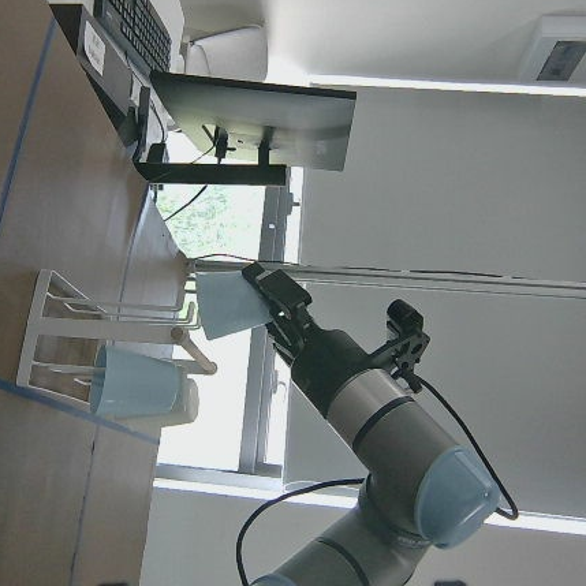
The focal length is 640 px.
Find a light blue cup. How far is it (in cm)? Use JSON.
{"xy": [137, 387], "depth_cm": 66.8}
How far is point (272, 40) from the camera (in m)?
2.604
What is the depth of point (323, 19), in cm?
246.2
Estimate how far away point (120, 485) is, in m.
1.058
